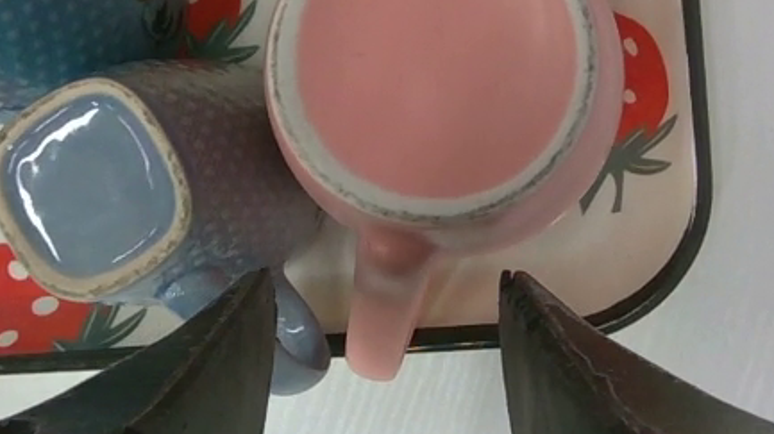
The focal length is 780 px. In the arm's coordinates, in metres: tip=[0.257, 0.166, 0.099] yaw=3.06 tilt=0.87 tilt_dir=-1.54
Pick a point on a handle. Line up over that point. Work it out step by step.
Handle: pixel (394, 258)
Where the gripper would land: (385, 285)
Offset right in the picture ≈ 0.003 m
Offset up in the picture ≈ 0.006 m
Picture right, in the arm's axes = (cos(yaw), sin(yaw)) = (cos(3.06), sin(3.06)) = (-0.997, 0.082)
Picture up, in the arm's axes = (-sin(yaw), cos(yaw)) = (-0.082, -0.997)
Move = offset right · picture right + offset up · picture up = 0.003 · (-0.997, 0.082) + 0.006 · (-0.082, -0.997) = (-0.003, -0.006) m
Goal = tip + move = (0.257, 0.166) + (-0.003, -0.006) = (0.254, 0.160) m
Length of the move = √((-0.003)² + (-0.006)²) = 0.007 m
Lined up before moving (within 0.02 m)? 0.007 < 0.02, so yes
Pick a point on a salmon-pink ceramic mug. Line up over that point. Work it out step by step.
Salmon-pink ceramic mug: pixel (442, 49)
Where the gripper would land: (385, 285)
Offset right in the picture ≈ 0.012 m
Offset up in the picture ≈ 0.043 m
Picture right, in the arm's axes = (cos(yaw), sin(yaw)) = (cos(3.06), sin(3.06)) = (-0.997, 0.082)
Picture up, in the arm's axes = (-sin(yaw), cos(yaw)) = (-0.082, -0.997)
Move = offset right · picture right + offset up · picture up = 0.012 · (-0.997, 0.082) + 0.043 · (-0.082, -0.997) = (-0.015, -0.042) m
Goal = tip + move = (0.257, 0.166) + (-0.015, -0.042) = (0.242, 0.124) m
Length of the move = √((-0.015)² + (-0.042)²) = 0.045 m
Lined up before moving (within 0.02 m)? 0.045 ≥ 0.02, so no
